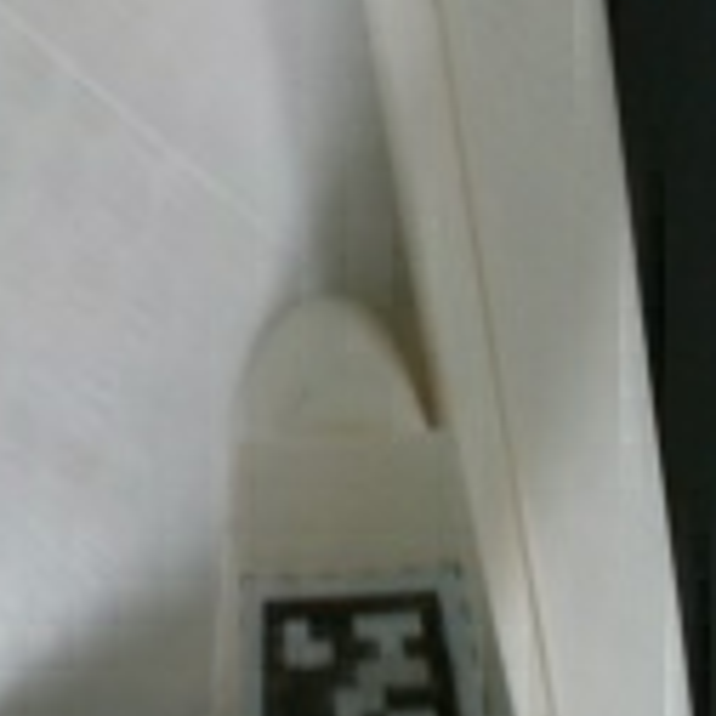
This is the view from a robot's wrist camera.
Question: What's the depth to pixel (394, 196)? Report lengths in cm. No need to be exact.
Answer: about 15 cm

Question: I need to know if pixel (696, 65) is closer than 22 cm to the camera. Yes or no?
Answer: yes

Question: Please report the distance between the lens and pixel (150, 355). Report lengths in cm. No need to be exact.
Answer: about 15 cm

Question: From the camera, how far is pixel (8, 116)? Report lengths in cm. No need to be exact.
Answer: about 14 cm

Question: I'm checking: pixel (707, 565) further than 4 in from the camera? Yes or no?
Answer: yes

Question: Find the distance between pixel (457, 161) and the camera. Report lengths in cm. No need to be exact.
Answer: about 12 cm

